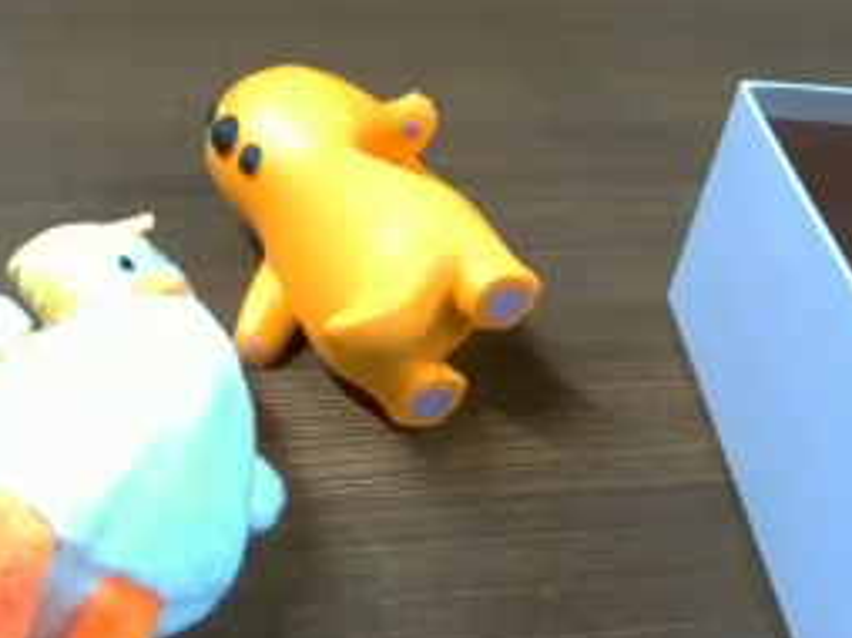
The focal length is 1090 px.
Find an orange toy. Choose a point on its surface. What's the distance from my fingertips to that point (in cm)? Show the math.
Where the fingertips would meet: pixel (390, 549), depth: about 9.5 cm
Orange toy: pixel (387, 273), depth: about 30.6 cm
Forward = object depth - fingertip depth = 30.6 - 9.5 = 21.1 cm
Right of the fingertips: about -0.3 cm
Down from the fingertips: about -0.3 cm
Total distance = sqrt(forward^2 + right^2 + down^2) = sqrt(21.1^2 + (-0.3)^2 + (-0.3)^2) = 21.1 cm
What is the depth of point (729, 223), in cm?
33.9
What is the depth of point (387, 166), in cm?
33.4
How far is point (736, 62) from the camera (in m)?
0.562
